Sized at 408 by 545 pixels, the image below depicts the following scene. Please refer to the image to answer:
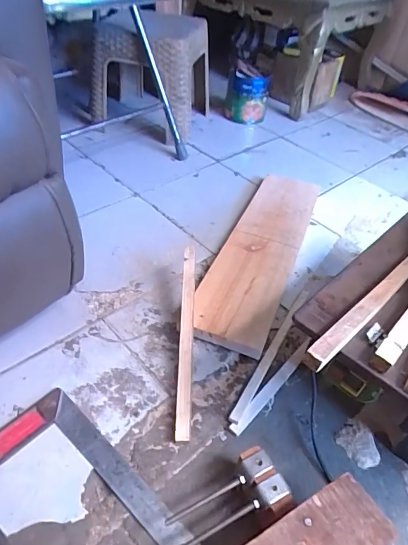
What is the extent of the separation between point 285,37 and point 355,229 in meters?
1.061

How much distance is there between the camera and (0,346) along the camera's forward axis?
2.233 ft

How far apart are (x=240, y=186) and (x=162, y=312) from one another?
0.493m

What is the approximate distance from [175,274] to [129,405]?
31.0 centimetres

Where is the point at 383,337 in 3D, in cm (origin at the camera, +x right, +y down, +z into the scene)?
(20.5, 7.4, 45.2)

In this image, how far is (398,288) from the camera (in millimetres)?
511

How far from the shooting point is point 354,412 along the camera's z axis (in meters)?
0.655

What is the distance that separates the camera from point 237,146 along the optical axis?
1.284m

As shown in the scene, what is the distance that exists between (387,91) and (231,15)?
0.745 m

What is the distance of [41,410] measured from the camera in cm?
59.2

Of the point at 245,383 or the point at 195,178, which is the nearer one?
the point at 245,383

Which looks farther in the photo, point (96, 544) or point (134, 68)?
point (134, 68)

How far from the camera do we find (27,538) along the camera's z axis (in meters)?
0.491

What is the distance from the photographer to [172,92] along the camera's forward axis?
1.187 meters

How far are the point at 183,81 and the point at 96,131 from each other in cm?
31.7

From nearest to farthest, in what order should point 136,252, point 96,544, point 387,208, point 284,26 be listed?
point 96,544
point 136,252
point 387,208
point 284,26

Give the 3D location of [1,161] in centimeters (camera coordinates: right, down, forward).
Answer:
(-24.7, -13.5, 48.4)

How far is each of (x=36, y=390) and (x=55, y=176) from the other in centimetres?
33.2

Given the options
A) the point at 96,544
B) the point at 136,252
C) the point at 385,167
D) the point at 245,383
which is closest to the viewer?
the point at 96,544

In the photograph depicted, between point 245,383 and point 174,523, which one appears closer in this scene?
point 174,523

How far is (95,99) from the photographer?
48.29 inches

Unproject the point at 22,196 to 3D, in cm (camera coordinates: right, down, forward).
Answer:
(-23.5, -9.8, 51.4)

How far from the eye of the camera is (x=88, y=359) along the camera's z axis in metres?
0.675
